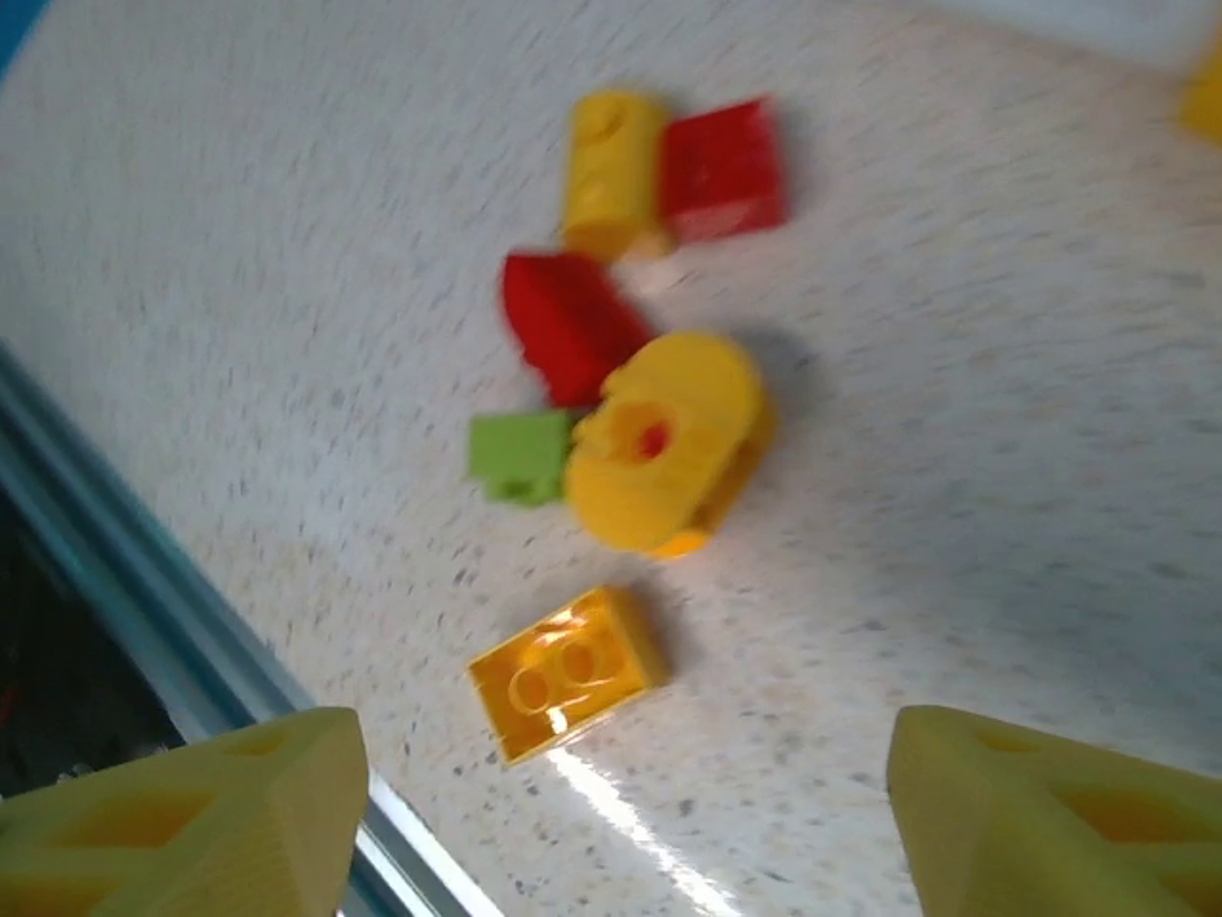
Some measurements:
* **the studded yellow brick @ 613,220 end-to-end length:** 50 millimeters.
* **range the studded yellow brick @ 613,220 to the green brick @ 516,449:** 73 millimeters.
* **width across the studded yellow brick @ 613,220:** 27 millimeters.
